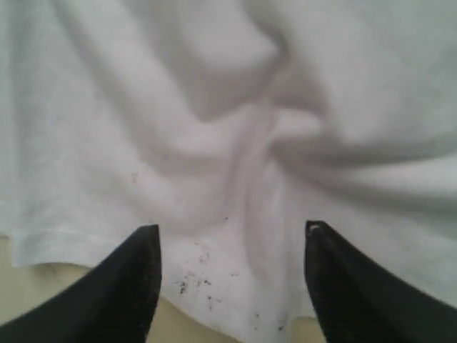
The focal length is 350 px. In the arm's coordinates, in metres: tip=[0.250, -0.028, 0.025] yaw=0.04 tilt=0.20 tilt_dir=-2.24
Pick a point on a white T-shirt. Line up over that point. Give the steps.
White T-shirt: at (226, 123)
Where the gripper would land: (242, 185)
Offset right in the picture ~ -0.008 m
Offset up in the picture ~ 0.029 m
Picture right, in the arm's axes = (cos(yaw), sin(yaw)) = (cos(0.04), sin(0.04)) = (0.999, 0.040)
Picture up, in the arm's axes = (-sin(yaw), cos(yaw)) = (-0.040, 0.999)
Move = offset right * picture right + offset up * picture up = -0.008 * (0.999, 0.040) + 0.029 * (-0.040, 0.999) = (-0.009, 0.029) m
Target = tip + move = (0.250, -0.028) + (-0.009, 0.029) = (0.241, 0.001) m
Distance to move = sqrt((-0.009)**2 + 0.029**2) = 0.030 m
Lined up already (within 0.02 m)? 0.030 >= 0.02, so no
